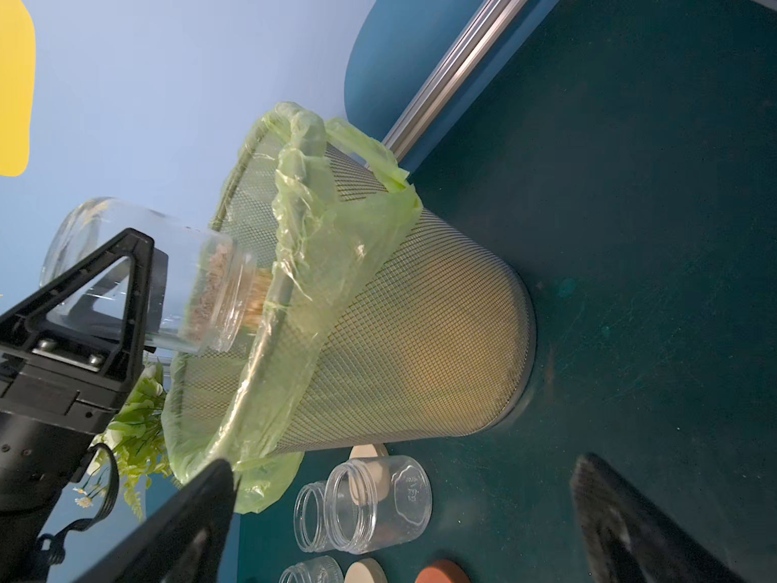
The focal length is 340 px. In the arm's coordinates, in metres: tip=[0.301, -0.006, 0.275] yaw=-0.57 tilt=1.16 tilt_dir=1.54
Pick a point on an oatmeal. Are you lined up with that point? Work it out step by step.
Oatmeal: pixel (209, 284)
Spot straight below the gripper: (669, 468)
Gap right in the image ≈ -0.153 m
Gap up in the image ≈ 0.099 m
Image right, in the arm's axes = (cos(yaw), sin(yaw)) = (cos(-0.57), sin(-0.57)) = (0.842, -0.540)
Image up, in the arm's axes = (-sin(yaw), cos(yaw)) = (0.540, 0.842)
Move = gap right × image right + gap up × image up = -0.153 × (0.842, -0.540) + 0.099 × (0.540, 0.842) = (-0.075, 0.166) m
Target = tip + move = (0.301, -0.006) + (-0.075, 0.166) = (0.226, 0.160) m
Length of the move = √((-0.075)² + 0.166²) = 0.182 m
Lined up (within 0.02 m)? 0.182 ≥ 0.02, so no
